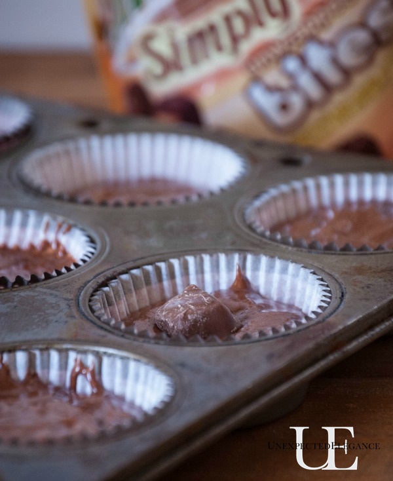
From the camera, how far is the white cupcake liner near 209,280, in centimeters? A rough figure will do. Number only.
38
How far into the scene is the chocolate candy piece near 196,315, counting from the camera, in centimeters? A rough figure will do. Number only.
35
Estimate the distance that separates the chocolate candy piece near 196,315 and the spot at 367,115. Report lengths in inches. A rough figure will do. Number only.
6
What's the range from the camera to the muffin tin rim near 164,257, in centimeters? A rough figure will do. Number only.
38
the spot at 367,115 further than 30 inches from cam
no
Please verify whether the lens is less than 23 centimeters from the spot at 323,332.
no
